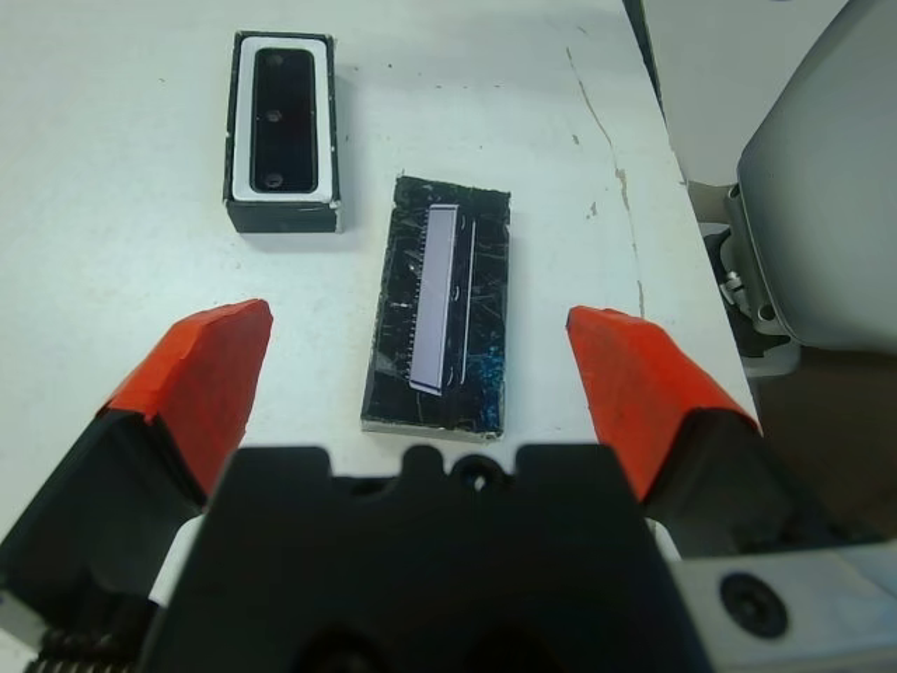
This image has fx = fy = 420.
Q: Can I get the width of the box? (in cm)
A: Roughly 4.8 centimetres
Q: Could you tell me how far apart the box seen at (240, 132) and the lid seen at (436, 314) really are? (in cm)
A: Roughly 12.1 centimetres
